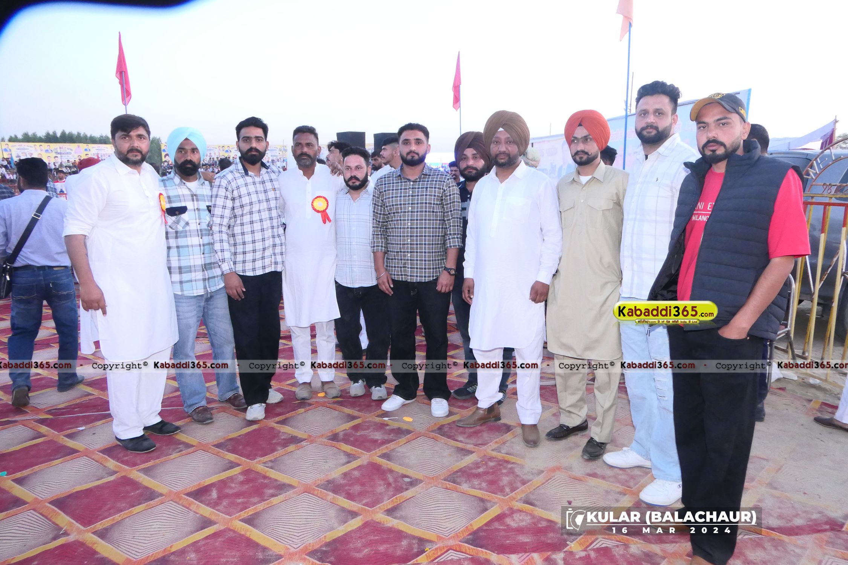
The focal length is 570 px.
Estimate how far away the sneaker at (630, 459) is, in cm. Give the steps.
Edge pixels: (603, 460), (649, 460)
True span across the view ≈ 22.8 cm
Span in the image = 649 - 603 = 46 px
Distance = focal length × true span / span in the image = 570 × 22.8 / 46 = 282.5 cm
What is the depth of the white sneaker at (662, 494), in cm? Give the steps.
Edge pixels: (640, 491), (681, 497)
True span across the view ≈ 18.0 cm
Span in the image = √((681 - 640)² + (497 - 491)²) = 41 px
Distance = focal length × true span / span in the image = 570 × 18.0 / 41 = 250.2 cm
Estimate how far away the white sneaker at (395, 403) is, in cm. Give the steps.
Edge pixels: (381, 408), (414, 400)
True span across the view ≈ 21.3 cm
Span in the image = √((414 - 381)² + (408 - 400)²) = 34 px
Distance = focal length × true span / span in the image = 570 × 21.3 / 34 = 357.1 cm
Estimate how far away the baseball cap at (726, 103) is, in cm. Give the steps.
Edge pixels: (690, 110), (746, 110)
True span across the view ≈ 19.0 cm
Span in the image = 746 - 690 = 56 px
Distance = focal length × true span / span in the image = 570 × 19.0 / 56 = 193.4 cm
